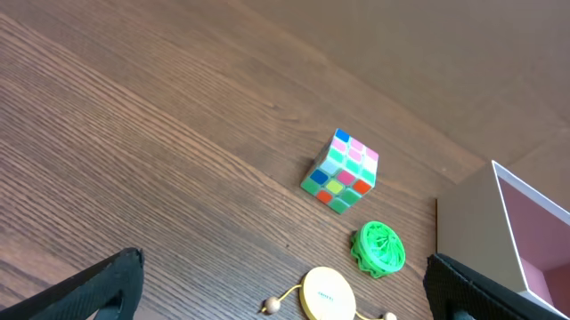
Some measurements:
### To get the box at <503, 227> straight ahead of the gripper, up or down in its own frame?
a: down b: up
a

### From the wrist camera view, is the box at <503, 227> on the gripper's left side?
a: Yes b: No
b

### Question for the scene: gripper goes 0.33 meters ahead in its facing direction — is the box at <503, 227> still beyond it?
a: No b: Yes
a

